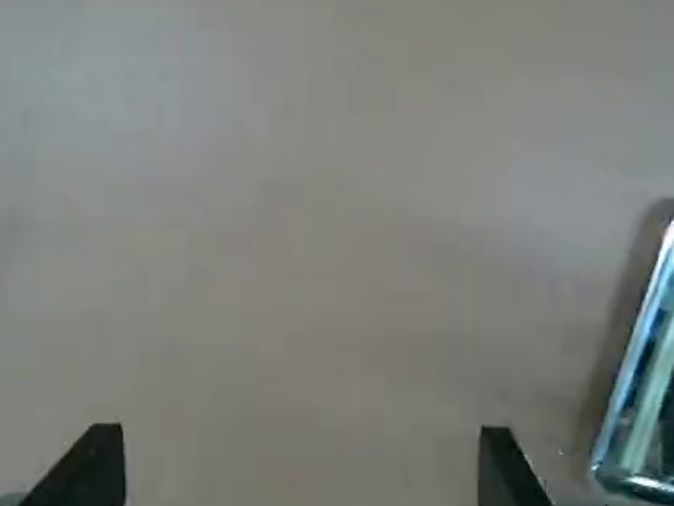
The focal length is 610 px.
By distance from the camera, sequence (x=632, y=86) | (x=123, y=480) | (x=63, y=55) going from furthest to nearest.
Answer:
(x=632, y=86)
(x=63, y=55)
(x=123, y=480)

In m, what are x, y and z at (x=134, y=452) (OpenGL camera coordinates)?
(-0.171, -0.168, -0.511)

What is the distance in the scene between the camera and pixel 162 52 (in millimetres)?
469

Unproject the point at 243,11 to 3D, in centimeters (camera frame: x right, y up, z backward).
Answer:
(-7.3, 19.0, -46.9)

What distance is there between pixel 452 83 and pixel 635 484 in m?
0.382

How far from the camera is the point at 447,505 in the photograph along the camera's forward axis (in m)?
0.535

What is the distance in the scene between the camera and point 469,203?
50.0 centimetres

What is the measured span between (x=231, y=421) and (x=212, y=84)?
0.912 ft

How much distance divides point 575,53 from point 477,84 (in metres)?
0.085

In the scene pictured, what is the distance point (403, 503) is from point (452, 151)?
0.307 metres

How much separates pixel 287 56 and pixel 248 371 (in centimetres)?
25.9

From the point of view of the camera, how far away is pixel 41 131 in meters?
0.472

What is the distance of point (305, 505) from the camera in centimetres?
52.7

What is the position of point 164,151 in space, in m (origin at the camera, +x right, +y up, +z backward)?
(-0.138, 0.081, -0.480)

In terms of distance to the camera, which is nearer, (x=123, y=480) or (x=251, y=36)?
(x=123, y=480)

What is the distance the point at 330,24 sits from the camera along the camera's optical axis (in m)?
0.474

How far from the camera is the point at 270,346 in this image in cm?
50.6

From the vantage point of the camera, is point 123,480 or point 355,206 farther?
point 355,206

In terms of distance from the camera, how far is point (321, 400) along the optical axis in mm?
515

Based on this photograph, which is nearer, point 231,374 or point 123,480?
point 123,480

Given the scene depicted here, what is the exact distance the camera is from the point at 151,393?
0.505 m

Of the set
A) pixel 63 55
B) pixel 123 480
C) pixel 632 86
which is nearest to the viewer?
pixel 123 480

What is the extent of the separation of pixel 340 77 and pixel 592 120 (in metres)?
0.212
